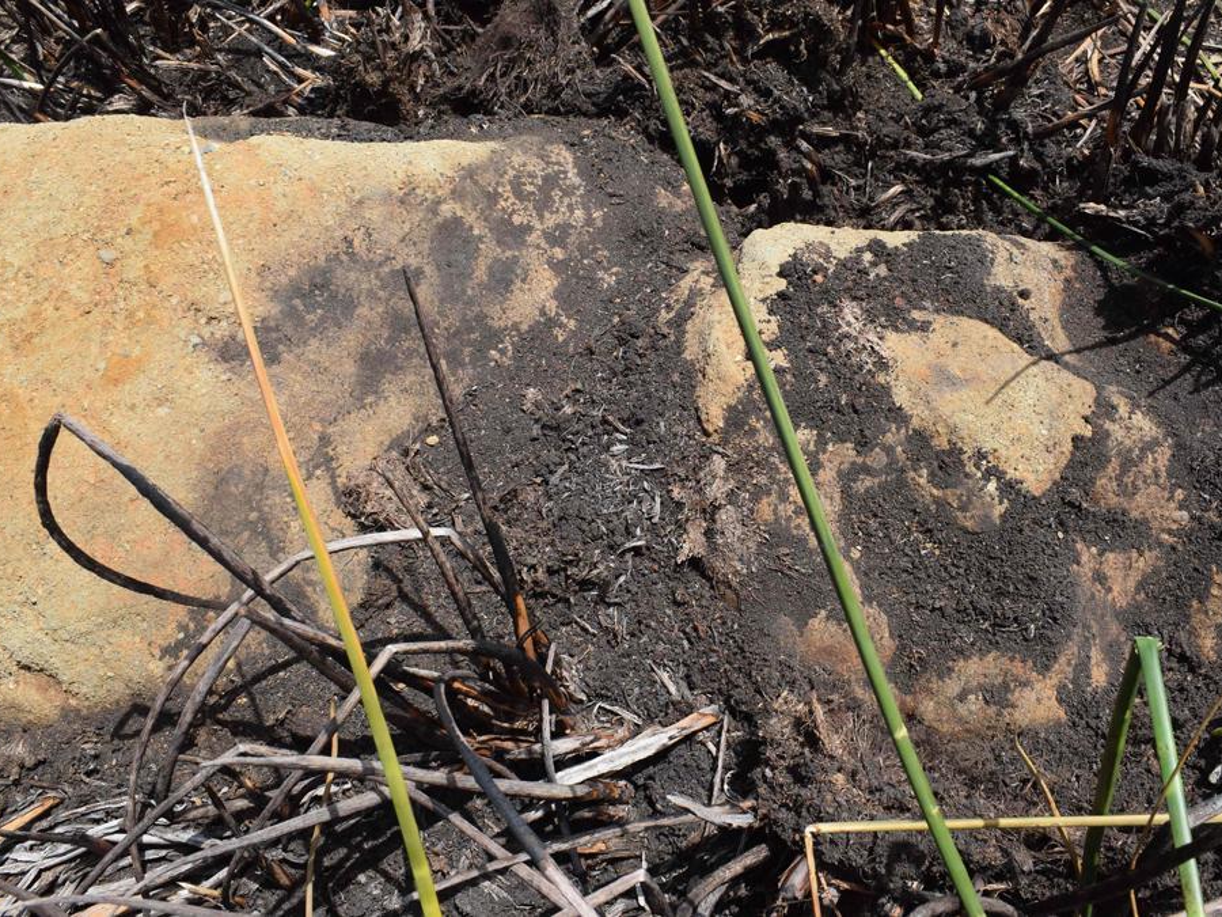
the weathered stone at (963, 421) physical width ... 127 mm
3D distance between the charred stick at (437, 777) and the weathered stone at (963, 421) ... 179 mm
